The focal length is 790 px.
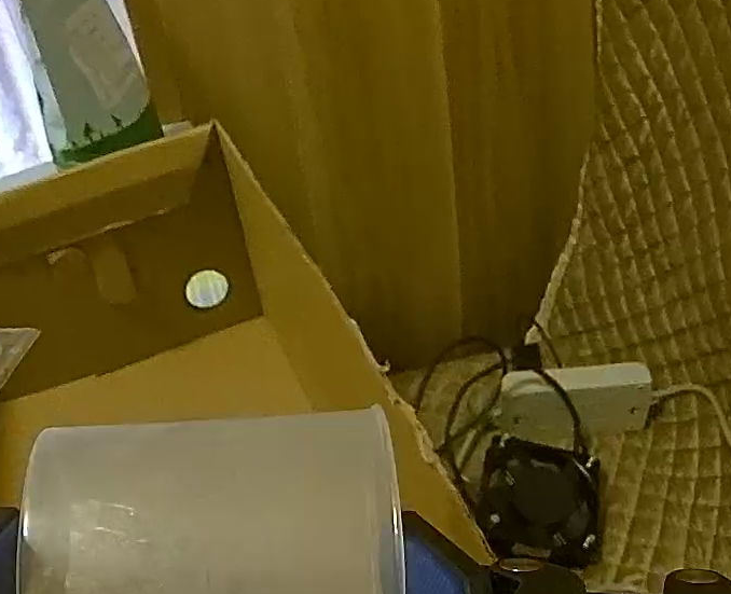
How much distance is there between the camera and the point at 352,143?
2.744 ft

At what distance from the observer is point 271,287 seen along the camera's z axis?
41.3 centimetres

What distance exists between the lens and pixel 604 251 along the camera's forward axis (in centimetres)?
83.2

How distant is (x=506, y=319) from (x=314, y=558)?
95.5cm

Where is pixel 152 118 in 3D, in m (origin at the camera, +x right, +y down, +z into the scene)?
(-0.161, -0.140, 0.598)

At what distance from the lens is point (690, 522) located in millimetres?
692

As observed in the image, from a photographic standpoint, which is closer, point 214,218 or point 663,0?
point 214,218

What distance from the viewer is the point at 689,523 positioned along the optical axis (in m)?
0.691

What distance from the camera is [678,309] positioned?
2.402 feet

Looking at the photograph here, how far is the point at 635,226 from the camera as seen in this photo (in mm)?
780

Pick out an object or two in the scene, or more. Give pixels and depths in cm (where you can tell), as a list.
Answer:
- power strip (584,396): 77.0 cm
- clear plastic cup (210,537)

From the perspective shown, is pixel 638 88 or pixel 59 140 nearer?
pixel 59 140

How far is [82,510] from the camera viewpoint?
4.87 inches

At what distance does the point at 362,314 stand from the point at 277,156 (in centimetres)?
23.7

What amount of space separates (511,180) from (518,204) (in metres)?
0.035

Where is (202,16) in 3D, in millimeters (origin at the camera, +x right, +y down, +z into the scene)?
(-143, -260, 705)

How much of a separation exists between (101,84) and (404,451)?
16.30 inches
